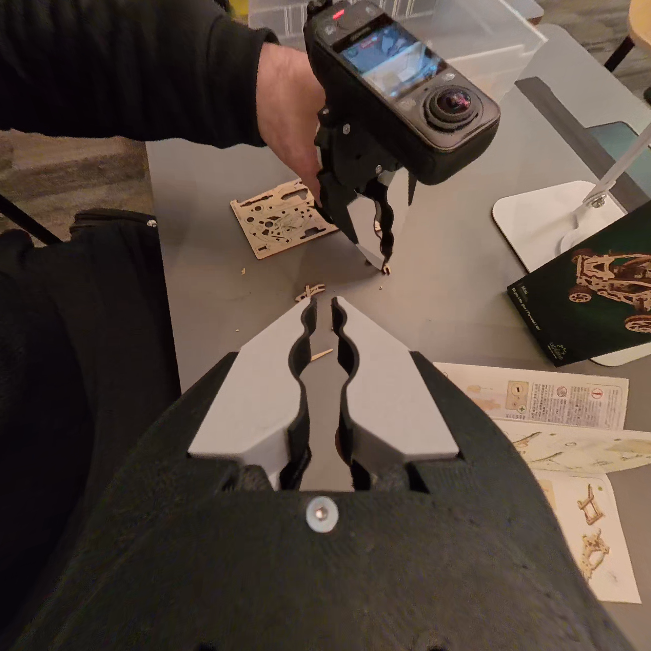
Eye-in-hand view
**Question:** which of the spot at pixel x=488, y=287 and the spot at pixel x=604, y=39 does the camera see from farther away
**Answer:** the spot at pixel x=604, y=39

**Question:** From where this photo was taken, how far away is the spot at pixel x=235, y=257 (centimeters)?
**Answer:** around 30.7 centimetres

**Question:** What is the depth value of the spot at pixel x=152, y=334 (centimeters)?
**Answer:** around 27.2 centimetres

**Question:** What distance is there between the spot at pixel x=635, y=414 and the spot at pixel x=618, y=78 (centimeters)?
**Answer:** around 254.8 centimetres

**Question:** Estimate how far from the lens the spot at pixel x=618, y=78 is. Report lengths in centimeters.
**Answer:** around 163.8 centimetres

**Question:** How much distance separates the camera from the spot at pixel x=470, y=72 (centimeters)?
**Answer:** around 30.5 centimetres

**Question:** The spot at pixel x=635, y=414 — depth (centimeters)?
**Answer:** around 26.3 centimetres

